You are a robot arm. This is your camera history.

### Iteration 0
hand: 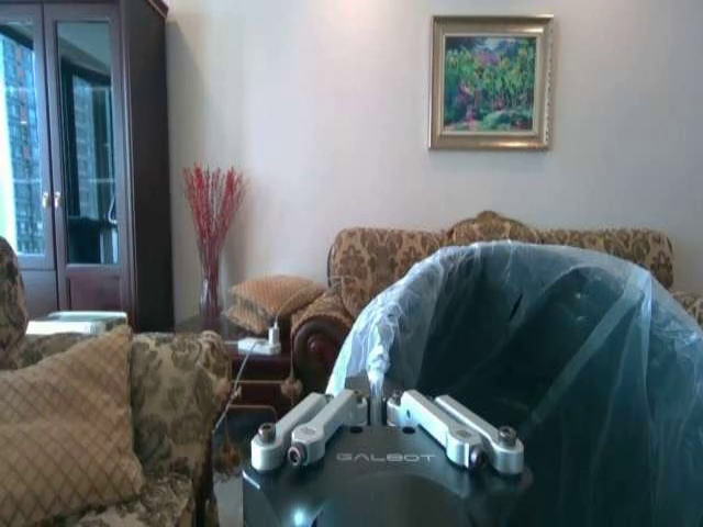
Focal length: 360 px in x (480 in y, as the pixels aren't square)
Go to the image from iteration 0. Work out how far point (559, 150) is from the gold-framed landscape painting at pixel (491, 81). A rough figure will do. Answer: Approximately 0.6 m.
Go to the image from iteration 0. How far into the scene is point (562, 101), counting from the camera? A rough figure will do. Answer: Roughly 2.4 m from the viewpoint.

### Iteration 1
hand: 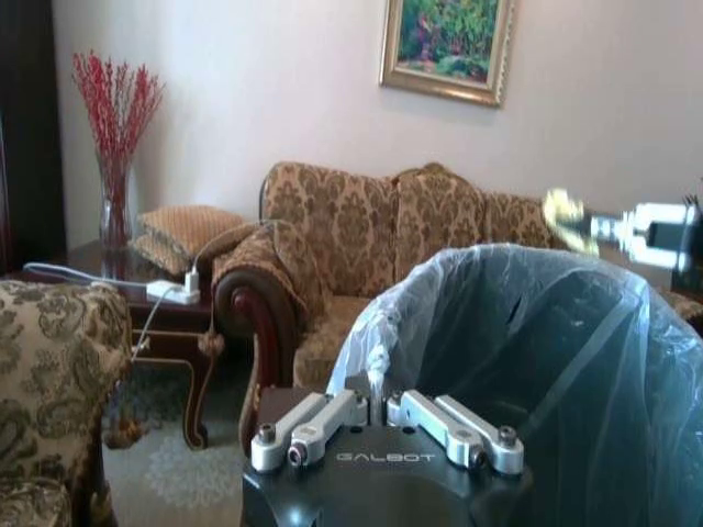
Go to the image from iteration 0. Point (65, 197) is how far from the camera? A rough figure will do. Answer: Depth: 2.1 m.
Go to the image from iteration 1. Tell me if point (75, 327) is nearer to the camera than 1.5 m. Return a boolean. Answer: true
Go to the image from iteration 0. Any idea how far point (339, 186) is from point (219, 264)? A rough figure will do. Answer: Straight line: 0.9 m.
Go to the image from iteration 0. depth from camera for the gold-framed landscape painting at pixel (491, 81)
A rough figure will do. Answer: Estimated at 2.4 m.
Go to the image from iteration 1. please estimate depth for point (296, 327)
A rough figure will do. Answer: It's roughly 1.5 m from the lens.
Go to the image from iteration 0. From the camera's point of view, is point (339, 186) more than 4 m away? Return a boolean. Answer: false
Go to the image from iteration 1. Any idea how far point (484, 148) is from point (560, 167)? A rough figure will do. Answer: Looks like 0.6 m.
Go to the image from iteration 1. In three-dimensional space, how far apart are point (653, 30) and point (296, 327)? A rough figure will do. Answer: They're about 2.8 m apart.
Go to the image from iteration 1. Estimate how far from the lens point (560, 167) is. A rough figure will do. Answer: Approximately 2.5 m.
